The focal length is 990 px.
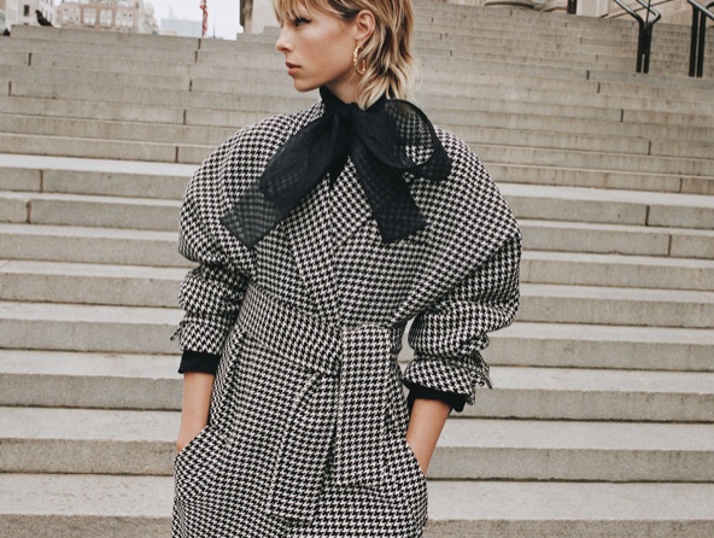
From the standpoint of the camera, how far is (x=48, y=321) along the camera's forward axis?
16.9ft

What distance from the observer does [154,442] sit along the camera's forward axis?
4434 mm

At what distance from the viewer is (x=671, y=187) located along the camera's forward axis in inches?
324

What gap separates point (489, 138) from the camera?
8721mm

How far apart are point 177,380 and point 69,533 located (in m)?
1.00

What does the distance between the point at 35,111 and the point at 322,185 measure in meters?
7.26

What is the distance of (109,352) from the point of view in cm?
519

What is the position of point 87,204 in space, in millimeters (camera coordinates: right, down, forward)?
(-1698, -407, 6278)

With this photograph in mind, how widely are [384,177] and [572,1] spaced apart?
18.6 m

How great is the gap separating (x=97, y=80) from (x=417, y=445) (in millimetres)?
8149

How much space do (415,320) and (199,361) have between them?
429mm

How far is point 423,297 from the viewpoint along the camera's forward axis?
185 cm

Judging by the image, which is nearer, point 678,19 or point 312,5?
point 312,5

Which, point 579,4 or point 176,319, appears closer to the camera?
point 176,319

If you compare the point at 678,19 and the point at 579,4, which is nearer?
the point at 678,19

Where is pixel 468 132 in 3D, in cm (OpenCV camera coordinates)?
(98, -121, 872)

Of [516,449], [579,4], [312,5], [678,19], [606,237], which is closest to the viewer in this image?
[312,5]

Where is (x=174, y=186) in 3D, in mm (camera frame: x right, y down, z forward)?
(-1224, -554, 6667)

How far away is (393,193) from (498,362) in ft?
12.3

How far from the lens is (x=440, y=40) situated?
13590mm

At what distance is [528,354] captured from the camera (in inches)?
214

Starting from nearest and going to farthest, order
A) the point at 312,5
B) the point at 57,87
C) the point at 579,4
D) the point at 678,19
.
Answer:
1. the point at 312,5
2. the point at 57,87
3. the point at 678,19
4. the point at 579,4

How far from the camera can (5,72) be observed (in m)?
9.31
